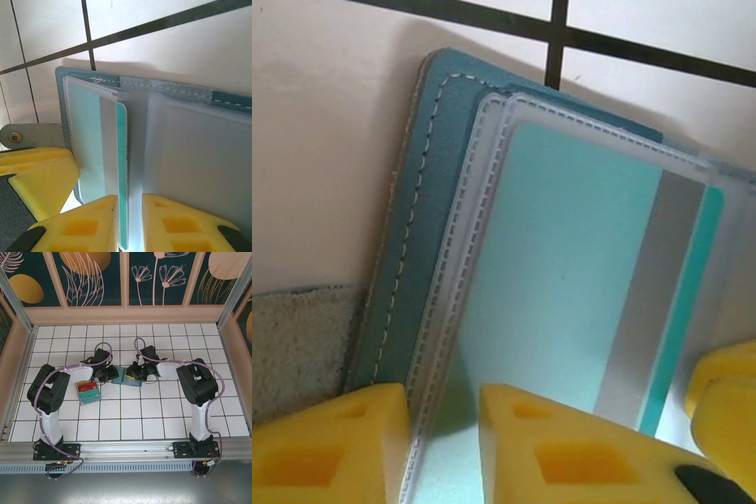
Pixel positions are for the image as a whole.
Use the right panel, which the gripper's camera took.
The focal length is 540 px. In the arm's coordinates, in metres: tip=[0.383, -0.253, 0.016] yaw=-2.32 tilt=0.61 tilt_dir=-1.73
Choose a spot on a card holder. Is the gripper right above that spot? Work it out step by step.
Card holder: pixel (434, 223)
Where the gripper would land: (437, 405)
Error right in the picture ≈ -0.001 m
Error up in the picture ≈ 0.033 m
Picture right, in the arm's axes = (cos(yaw), sin(yaw)) = (cos(-2.32), sin(-2.32)) = (-0.681, -0.732)
Picture up, in the arm's axes = (-sin(yaw), cos(yaw)) = (0.732, -0.681)
Move = error right × picture right + error up × picture up = -0.001 × (-0.681, -0.732) + 0.033 × (0.732, -0.681) = (0.025, -0.022) m
New position = tip + move = (0.383, -0.253) + (0.025, -0.022) = (0.408, -0.275) m
Distance to move = √(0.025² + (-0.022)²) = 0.033 m
Lined up (within 0.02 m)? 0.033 ≥ 0.02, so no
